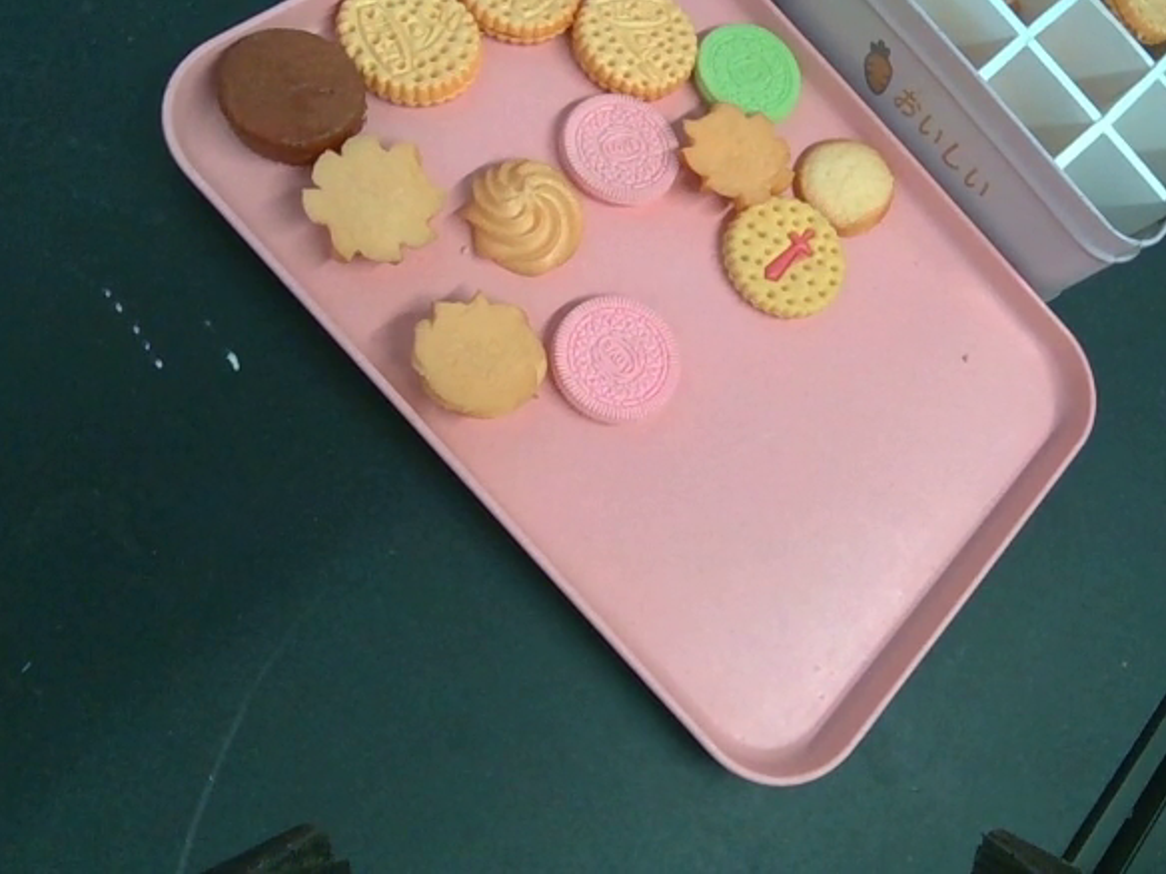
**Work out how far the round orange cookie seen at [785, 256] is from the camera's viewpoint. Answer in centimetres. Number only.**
32.3

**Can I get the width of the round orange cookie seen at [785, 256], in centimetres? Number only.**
4.7

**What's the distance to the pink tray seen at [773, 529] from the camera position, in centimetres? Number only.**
29.9

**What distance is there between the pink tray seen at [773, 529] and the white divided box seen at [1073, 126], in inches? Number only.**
7.8

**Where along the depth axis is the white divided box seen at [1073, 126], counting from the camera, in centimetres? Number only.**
33.7

